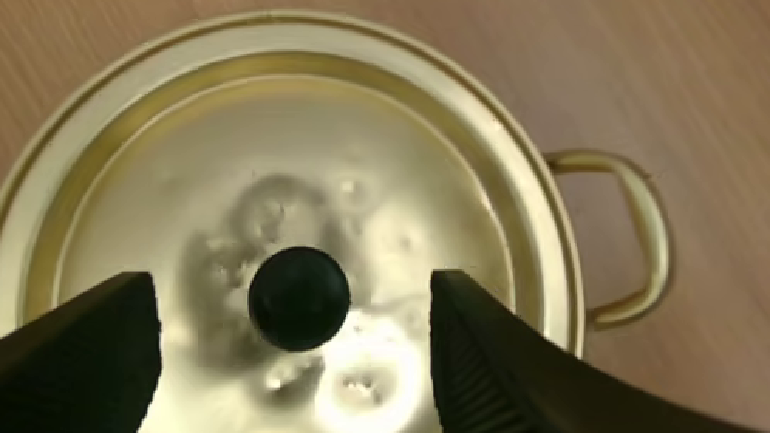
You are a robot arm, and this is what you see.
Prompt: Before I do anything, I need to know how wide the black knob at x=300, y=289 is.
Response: about 2.6 centimetres

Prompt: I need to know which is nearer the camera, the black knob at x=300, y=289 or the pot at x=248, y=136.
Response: the black knob

